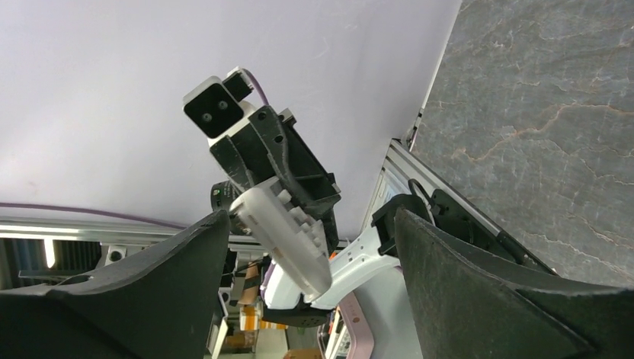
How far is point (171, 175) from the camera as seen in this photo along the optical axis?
2.261ft

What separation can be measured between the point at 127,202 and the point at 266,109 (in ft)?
1.87

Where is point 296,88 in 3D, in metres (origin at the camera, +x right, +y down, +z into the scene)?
(-0.042, -0.184, 0.660)

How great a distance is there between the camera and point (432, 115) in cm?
62.7

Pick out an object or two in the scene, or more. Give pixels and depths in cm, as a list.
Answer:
- remote (285, 232): 13.1 cm

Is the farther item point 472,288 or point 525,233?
point 525,233

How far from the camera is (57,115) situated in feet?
1.93

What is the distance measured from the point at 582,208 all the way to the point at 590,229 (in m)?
0.02

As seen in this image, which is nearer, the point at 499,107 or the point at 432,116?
the point at 499,107

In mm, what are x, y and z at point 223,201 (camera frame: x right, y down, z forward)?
(-101, 24, 354)

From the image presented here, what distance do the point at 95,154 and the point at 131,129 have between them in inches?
3.49

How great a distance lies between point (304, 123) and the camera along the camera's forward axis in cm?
70.0

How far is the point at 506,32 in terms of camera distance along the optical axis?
476 mm

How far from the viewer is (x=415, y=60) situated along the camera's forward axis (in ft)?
2.24

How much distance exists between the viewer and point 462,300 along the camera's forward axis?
0.08 meters

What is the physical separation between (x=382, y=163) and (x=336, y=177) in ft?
0.38

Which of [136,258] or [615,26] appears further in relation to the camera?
[615,26]

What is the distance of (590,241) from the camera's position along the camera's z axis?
34.4cm
